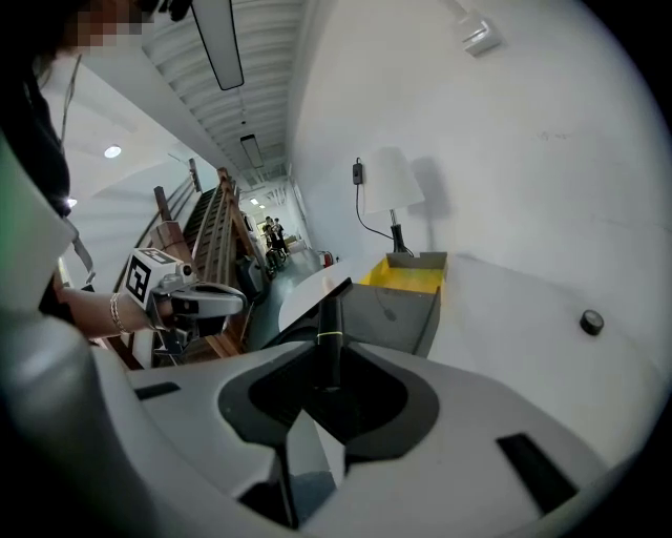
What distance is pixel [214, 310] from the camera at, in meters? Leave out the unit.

0.182

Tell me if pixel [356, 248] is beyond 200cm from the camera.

No.

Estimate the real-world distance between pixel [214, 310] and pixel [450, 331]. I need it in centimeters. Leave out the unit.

37.9

